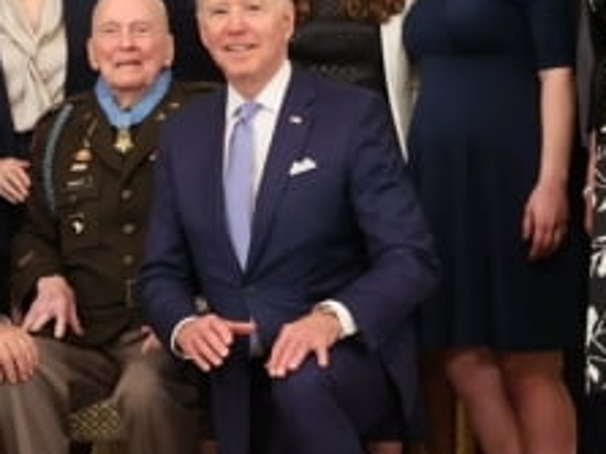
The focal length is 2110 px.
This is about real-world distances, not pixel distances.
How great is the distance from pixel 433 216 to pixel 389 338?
556 millimetres

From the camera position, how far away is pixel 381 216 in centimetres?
381

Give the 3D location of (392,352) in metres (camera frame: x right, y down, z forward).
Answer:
(0.16, 0.22, 3.84)

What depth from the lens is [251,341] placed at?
3.79 metres

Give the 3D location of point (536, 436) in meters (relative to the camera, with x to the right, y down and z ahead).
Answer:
(0.46, 0.42, 4.28)

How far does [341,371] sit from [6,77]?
1.21 m

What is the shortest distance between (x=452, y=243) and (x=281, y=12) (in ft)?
2.30

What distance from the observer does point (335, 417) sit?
367 cm

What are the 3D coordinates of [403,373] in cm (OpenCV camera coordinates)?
(18, 26, 386)

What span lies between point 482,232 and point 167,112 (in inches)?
26.7

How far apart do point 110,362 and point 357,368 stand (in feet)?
2.21

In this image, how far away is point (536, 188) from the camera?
4.24m

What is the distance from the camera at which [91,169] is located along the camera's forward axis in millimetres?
4250

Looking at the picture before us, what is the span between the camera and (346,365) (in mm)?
3736

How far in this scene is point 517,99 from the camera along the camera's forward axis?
430cm

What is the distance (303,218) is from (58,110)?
744 mm

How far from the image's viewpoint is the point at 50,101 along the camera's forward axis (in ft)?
14.9

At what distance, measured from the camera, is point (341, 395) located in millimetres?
3719
